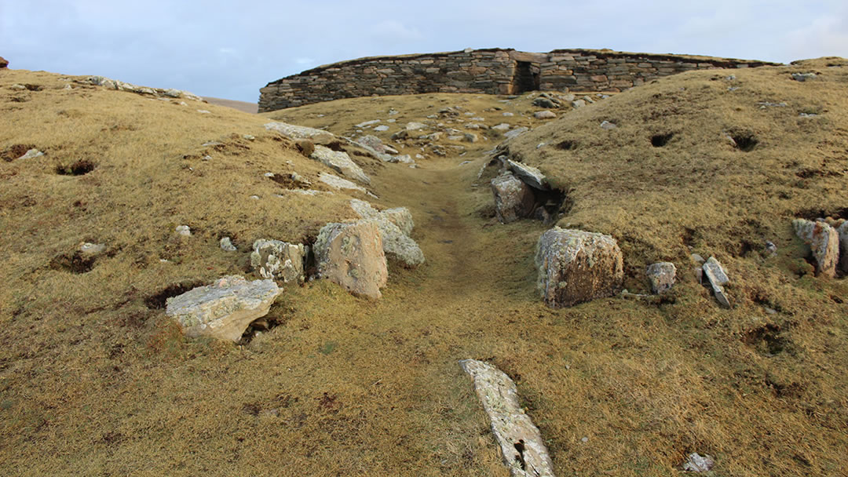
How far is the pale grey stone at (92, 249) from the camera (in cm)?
639.8
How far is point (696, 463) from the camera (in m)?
3.553
